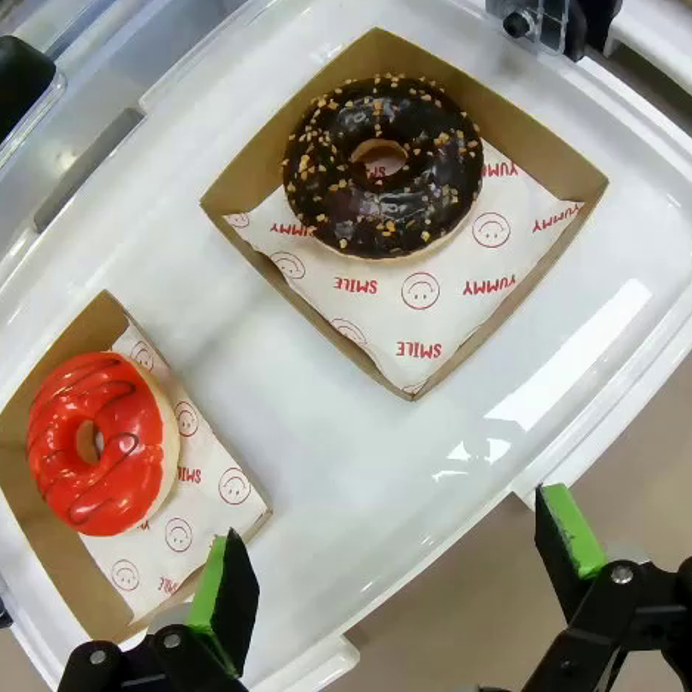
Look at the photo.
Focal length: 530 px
To slide the nut-sprinkled chocolate donut at (374,219) toward the red donut at (108,496), which way do I push it, left or right, from the camera's view?
=> Left.
Rotate this picture by 180°. Which side is the red donut at (108,496) on relative to the nut-sprinkled chocolate donut at (374,219), right or left?
=> Right.
